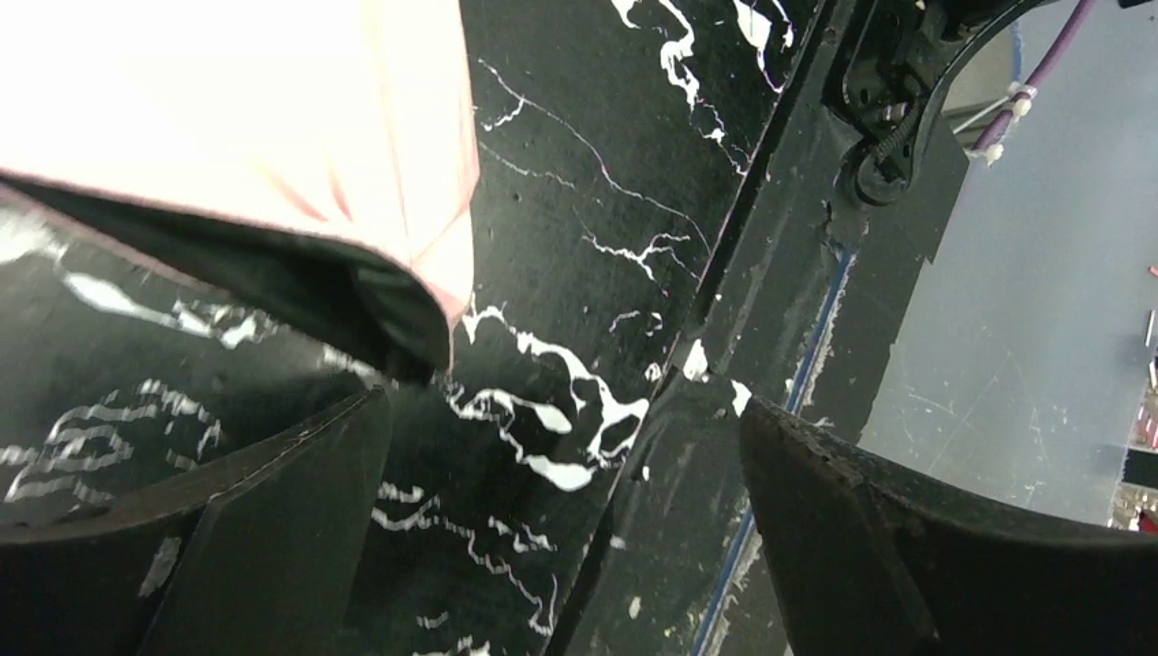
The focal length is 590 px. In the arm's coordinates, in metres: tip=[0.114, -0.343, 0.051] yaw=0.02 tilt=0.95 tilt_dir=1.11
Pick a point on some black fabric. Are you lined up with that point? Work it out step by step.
Black fabric: pixel (327, 287)
Going straight down, the gripper lands at: (498, 385)
Offset right in the picture: about -0.048 m
Offset up in the picture: about 0.030 m
Picture right, in the arm's axes = (cos(yaw), sin(yaw)) = (cos(0.02), sin(0.02)) = (1.000, 0.020)
Picture up, in the arm's axes = (-sin(yaw), cos(yaw)) = (-0.020, 1.000)
Move = offset right * picture right + offset up * picture up = -0.048 * (1.000, 0.020) + 0.030 * (-0.020, 1.000) = (-0.049, 0.029) m
New position = tip + move = (0.114, -0.343) + (-0.049, 0.029) = (0.065, -0.314) m
Distance to move = sqrt((-0.049)^2 + 0.029^2) = 0.057 m
Lined up (within 0.02 m)? 0.057 >= 0.02, so no
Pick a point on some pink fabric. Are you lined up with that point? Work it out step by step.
Pink fabric: pixel (271, 115)
Going straight down, the gripper lands at: (498, 385)
Offset right in the picture: about -0.061 m
Offset up in the picture: about 0.069 m
Picture right, in the arm's axes = (cos(yaw), sin(yaw)) = (cos(0.02), sin(0.02)) = (1.000, 0.020)
Picture up, in the arm's axes = (-sin(yaw), cos(yaw)) = (-0.020, 1.000)
Move = offset right * picture right + offset up * picture up = -0.061 * (1.000, 0.020) + 0.069 * (-0.020, 1.000) = (-0.062, 0.068) m
New position = tip + move = (0.114, -0.343) + (-0.062, 0.068) = (0.052, -0.275) m
Distance to move = sqrt((-0.062)^2 + 0.068^2) = 0.092 m
Lined up (within 0.02 m)? 0.092 >= 0.02, so no
